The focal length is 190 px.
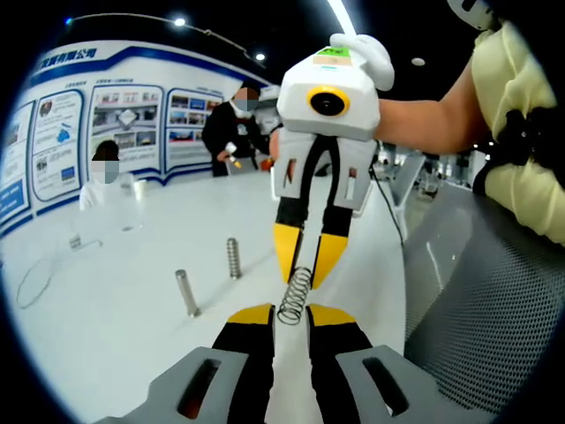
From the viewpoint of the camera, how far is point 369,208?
614 mm

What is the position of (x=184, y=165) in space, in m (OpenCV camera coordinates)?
(-1.350, -0.680, 2.162)

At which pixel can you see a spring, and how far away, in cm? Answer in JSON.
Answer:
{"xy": [234, 256], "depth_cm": 23.7}

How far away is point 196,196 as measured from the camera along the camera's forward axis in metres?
0.706

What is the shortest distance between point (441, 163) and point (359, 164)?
5.669 m

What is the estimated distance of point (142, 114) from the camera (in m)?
1.401

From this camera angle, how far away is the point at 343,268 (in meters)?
0.276

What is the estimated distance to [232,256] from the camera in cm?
23.6

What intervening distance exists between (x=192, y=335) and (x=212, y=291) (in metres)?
0.074

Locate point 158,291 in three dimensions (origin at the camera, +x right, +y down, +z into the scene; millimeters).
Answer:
(-173, 101, 194)

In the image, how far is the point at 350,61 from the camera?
84 millimetres

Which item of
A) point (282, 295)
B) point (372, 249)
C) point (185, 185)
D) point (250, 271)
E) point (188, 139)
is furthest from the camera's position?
point (188, 139)

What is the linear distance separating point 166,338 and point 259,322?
0.464 feet

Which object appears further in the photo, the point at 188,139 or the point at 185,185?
the point at 188,139

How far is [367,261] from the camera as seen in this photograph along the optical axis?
29.7cm

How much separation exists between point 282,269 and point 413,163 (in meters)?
1.252

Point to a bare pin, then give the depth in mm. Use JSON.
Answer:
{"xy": [186, 294], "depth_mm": 159}

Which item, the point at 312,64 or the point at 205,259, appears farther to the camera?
the point at 205,259

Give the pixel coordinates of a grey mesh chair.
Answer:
(481, 292)

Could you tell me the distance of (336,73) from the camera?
84mm
